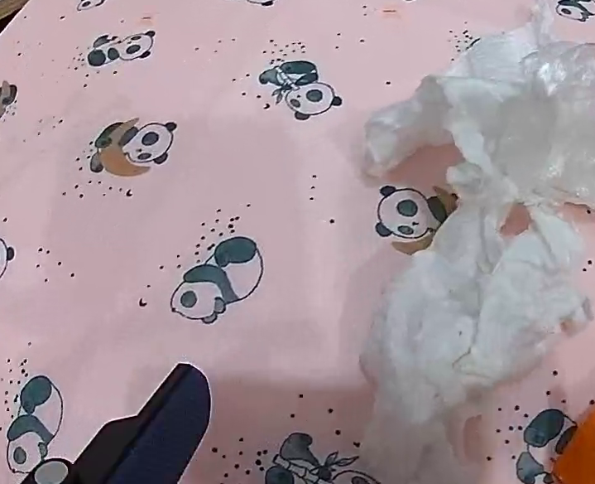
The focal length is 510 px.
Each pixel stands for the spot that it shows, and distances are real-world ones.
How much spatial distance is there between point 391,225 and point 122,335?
3.74 inches

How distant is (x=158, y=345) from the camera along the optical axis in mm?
151

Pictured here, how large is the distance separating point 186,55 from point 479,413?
0.188 m

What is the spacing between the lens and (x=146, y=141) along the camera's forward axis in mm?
193

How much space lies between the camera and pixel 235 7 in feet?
0.767

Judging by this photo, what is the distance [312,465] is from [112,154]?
0.135 metres

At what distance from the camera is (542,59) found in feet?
0.368

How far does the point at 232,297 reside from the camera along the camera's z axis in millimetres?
158

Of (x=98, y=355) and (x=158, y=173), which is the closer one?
(x=98, y=355)

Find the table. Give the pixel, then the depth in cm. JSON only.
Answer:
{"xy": [88, 193], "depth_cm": 18.2}

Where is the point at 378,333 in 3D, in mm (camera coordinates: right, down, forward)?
(21, 24, 130)

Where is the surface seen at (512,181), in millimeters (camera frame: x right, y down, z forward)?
(61, -17, 136)

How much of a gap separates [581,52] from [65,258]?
17.6 cm

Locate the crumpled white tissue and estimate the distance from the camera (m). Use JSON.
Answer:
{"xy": [477, 309], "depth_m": 0.125}

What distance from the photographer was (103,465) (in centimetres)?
7.9

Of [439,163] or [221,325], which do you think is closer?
[221,325]

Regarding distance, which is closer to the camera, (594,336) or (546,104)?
(546,104)

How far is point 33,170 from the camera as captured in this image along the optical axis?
7.52 inches

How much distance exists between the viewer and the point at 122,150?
0.191m
